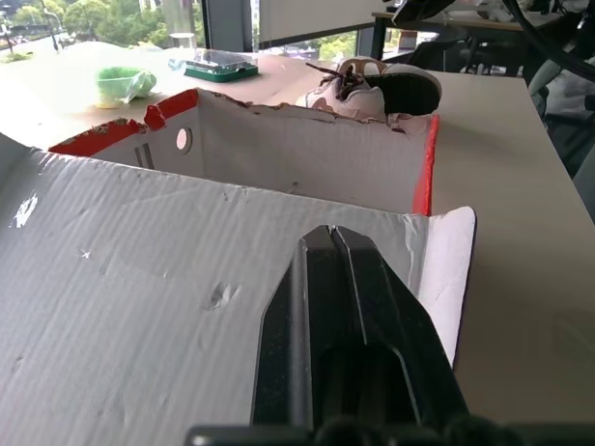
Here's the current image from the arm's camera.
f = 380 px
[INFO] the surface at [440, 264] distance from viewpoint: 4.5 inches
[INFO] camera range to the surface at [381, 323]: 2.4 inches
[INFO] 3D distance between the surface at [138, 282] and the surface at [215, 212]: 1.4 inches
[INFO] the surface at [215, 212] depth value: 5.5 inches
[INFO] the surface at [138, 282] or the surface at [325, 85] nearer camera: The surface at [138, 282]
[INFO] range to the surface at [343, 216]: 5.3 inches
